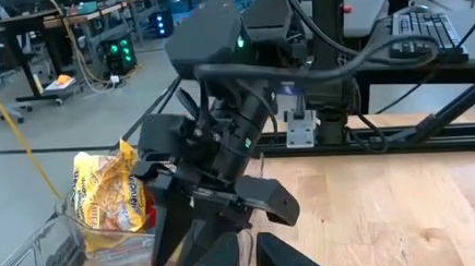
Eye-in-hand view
Projected onto the approach axis, the distance from the fingertips to the yellow snack packet near (109,200) comes to 12in.
Horizontally, the yellow snack packet near (109,200) is offset from the gripper to the left.
